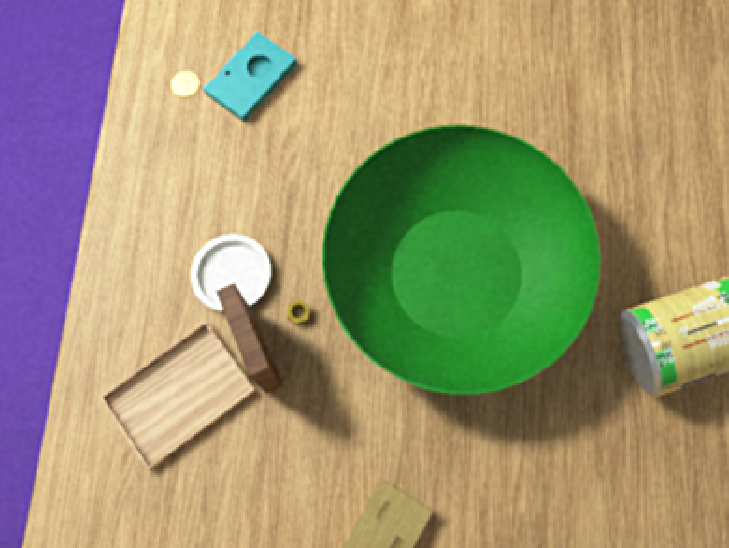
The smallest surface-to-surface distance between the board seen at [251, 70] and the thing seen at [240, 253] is 11.4 cm.
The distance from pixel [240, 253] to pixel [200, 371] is 10.8 cm.
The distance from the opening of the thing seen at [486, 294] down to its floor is 6.4 cm.
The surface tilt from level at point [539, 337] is 45 deg.
